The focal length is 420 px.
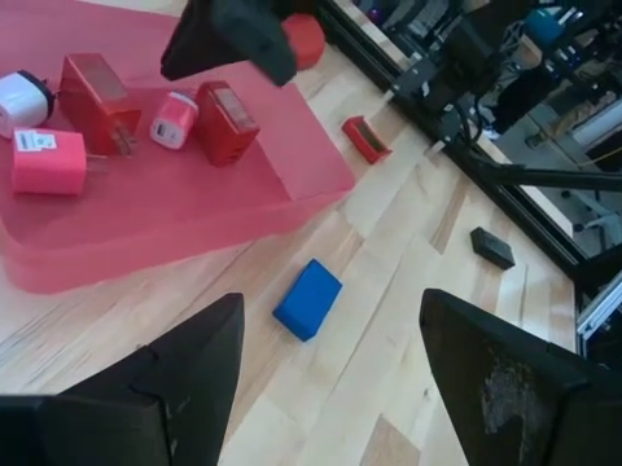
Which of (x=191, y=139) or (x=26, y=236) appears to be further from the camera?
(x=191, y=139)

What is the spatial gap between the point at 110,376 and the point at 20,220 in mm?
247

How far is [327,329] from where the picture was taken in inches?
13.76

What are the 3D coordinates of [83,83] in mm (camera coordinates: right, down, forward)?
(-160, -105, 290)

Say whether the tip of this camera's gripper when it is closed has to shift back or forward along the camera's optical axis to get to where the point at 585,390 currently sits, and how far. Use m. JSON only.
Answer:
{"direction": "back", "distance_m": 0.051}

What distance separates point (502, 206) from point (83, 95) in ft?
1.99

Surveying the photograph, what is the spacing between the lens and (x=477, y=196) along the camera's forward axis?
2.144ft

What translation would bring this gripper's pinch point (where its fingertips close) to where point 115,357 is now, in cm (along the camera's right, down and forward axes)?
(-12.4, 5.5, 13.7)

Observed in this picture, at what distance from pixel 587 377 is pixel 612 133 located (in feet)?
16.04

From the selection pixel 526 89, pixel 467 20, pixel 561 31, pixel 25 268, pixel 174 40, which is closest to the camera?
pixel 25 268

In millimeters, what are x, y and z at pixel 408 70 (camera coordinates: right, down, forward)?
(158, -262, 683)

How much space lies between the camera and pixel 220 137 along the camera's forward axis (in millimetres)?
349

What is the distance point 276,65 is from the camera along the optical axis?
24.5cm

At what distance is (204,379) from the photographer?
0.240 ft

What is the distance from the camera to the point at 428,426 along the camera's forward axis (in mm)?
356

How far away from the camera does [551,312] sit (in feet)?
1.93

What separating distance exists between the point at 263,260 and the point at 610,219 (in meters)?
4.15

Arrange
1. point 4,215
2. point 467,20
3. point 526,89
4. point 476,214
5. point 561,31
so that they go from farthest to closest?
point 526,89, point 561,31, point 476,214, point 467,20, point 4,215

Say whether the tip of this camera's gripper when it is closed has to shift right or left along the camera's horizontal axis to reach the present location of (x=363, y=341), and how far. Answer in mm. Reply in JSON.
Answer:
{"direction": "right", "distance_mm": 38}

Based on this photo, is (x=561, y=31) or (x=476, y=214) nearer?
(x=476, y=214)

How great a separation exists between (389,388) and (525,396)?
30.9cm

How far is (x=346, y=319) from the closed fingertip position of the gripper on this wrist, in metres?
0.27

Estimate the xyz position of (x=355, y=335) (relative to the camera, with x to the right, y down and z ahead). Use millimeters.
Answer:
(38, 89, 364)

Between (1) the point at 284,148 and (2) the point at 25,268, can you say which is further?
(1) the point at 284,148

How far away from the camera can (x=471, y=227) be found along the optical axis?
1.920ft

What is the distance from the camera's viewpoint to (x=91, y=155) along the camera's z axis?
307mm
